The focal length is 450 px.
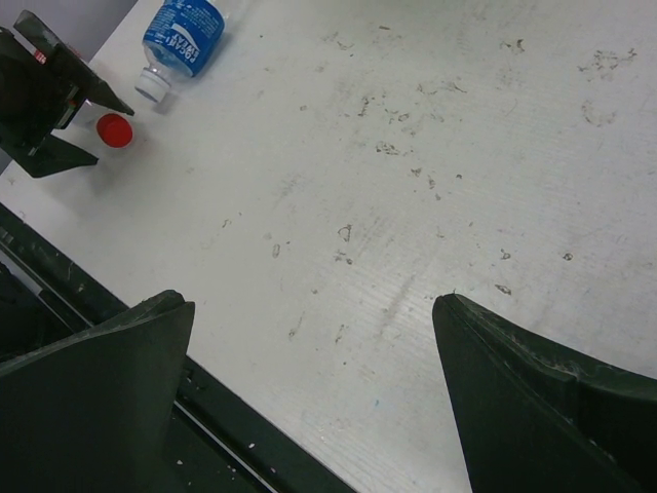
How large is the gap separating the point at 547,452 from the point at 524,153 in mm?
285

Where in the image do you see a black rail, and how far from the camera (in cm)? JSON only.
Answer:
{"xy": [227, 410], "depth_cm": 32.7}

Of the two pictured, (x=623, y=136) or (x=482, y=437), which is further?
(x=623, y=136)

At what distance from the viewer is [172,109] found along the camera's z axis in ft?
1.596

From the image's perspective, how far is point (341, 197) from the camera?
0.364m

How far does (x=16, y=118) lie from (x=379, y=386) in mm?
390

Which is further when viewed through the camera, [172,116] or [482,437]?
[172,116]

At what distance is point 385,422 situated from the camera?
284mm

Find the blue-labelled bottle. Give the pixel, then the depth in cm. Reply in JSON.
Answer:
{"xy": [181, 30], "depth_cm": 45.4}

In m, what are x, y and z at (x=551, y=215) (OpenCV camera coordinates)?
(0.150, -0.021, 0.300)

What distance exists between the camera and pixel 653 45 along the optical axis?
0.322 m

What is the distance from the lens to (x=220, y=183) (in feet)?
1.370

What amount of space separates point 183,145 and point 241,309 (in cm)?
20.2

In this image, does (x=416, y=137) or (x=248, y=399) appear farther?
(x=416, y=137)

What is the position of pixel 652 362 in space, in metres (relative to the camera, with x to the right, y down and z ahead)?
(0.180, 0.064, 0.248)

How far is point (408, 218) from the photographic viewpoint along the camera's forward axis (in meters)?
0.336

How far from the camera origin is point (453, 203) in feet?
1.075

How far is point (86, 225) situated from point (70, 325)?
0.106m

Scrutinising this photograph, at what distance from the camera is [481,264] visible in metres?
0.303
